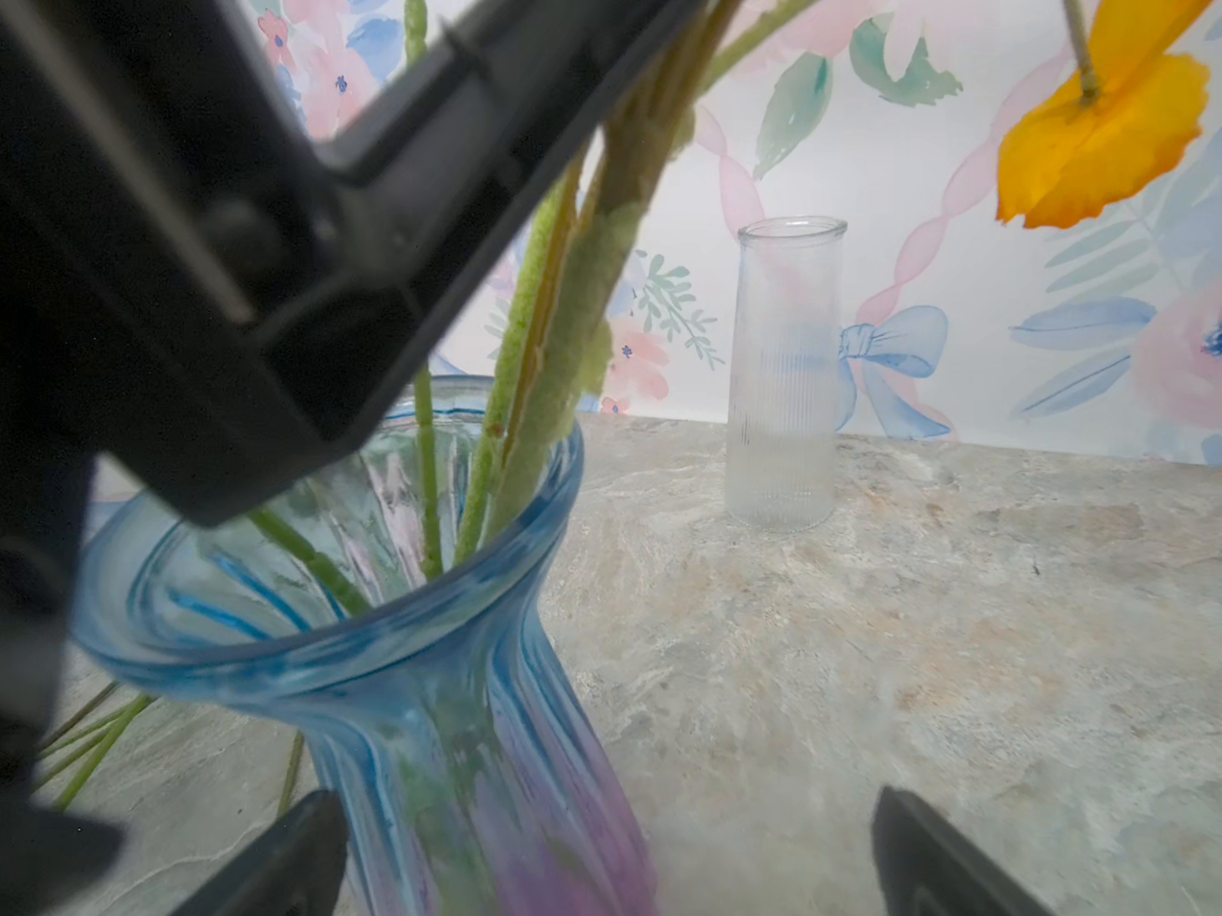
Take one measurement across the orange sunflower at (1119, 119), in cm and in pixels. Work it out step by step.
True span ≈ 4.8 cm
Endpoints: (1067, 82), (1179, 163)
Span in pixels = √((1179 - 1067)² + (163 - 82)²) = 138 px
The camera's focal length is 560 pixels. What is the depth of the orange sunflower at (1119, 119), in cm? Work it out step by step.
Distance from the camera = focal length · true span / span in pixels = 560 · 4.8 / 138 = 19.5 cm
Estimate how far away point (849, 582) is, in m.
0.390
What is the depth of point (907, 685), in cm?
31.9
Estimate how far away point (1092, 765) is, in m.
0.271
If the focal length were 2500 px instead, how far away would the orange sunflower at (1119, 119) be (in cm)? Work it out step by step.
Distance from the camera = focal length · true span / span in pixels = 2500 · 4.8 / 138 = 87.0 cm
